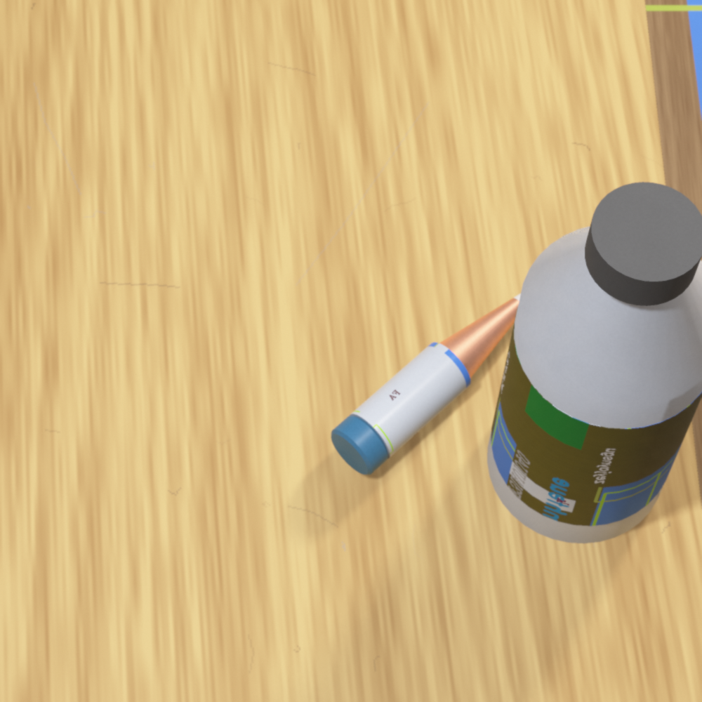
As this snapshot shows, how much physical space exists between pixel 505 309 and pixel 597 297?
128mm

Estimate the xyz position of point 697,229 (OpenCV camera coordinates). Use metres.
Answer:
(0.090, -0.031, 0.505)

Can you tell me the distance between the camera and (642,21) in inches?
28.17

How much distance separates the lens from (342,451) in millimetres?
625

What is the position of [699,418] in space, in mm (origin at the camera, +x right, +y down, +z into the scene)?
(115, 22, 642)

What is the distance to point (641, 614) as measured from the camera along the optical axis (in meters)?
0.61

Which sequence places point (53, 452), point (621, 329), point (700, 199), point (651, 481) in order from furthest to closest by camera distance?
point (700, 199), point (53, 452), point (651, 481), point (621, 329)

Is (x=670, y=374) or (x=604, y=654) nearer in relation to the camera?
(x=670, y=374)

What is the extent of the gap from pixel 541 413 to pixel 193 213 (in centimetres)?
17.3

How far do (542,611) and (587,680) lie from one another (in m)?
0.03

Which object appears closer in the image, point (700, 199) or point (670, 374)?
point (670, 374)

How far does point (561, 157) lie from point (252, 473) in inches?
6.39

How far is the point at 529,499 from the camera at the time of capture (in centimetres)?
60.5

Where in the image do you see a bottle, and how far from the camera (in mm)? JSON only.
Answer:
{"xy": [602, 368], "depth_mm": 525}

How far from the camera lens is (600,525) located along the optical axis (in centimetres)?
60.8

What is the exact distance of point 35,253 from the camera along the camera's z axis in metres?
0.66

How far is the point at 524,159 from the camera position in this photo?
0.69m

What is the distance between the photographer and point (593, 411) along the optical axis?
53.7 cm
